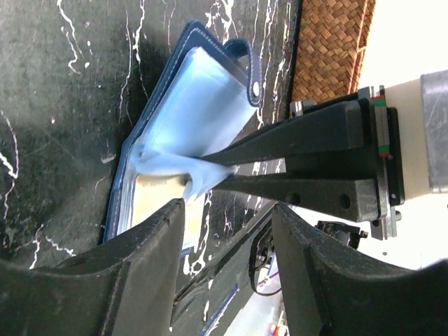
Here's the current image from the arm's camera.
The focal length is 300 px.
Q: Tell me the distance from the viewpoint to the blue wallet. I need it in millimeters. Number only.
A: 177
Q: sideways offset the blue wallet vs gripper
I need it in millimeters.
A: left by 13
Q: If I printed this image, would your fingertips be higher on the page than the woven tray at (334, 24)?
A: no
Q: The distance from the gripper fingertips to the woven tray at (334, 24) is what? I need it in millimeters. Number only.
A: 332
